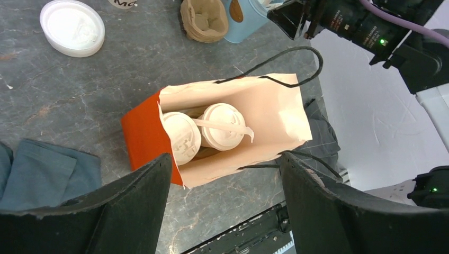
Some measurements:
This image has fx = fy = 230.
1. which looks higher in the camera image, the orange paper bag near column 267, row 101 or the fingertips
The orange paper bag near column 267, row 101.
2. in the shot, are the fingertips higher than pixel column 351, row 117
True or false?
False.
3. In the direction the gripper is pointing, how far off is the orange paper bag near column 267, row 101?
0.208 metres.
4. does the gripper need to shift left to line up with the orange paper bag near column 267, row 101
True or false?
False.
